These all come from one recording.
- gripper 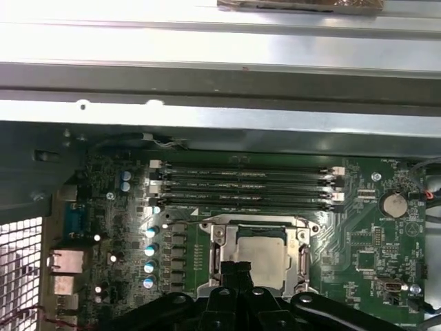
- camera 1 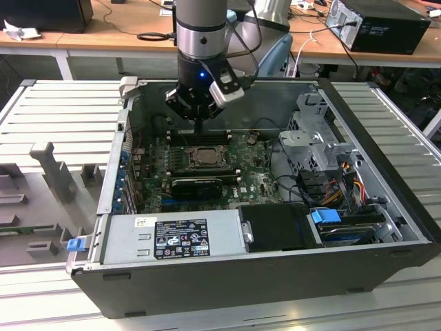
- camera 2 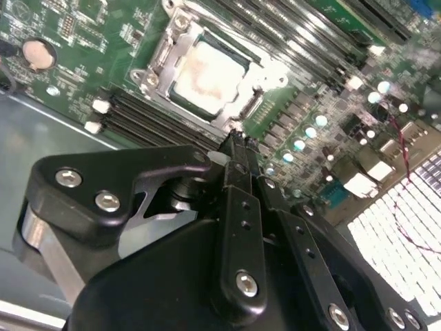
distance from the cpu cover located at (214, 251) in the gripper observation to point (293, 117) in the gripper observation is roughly 6.6in
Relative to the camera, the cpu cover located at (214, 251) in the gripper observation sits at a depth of 9.0in.
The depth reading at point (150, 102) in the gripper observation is 3.4in.
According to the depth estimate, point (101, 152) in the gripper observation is 9.3in from the camera.
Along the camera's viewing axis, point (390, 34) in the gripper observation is 10.5in out.
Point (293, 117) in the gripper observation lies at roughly 3.4in from the camera.
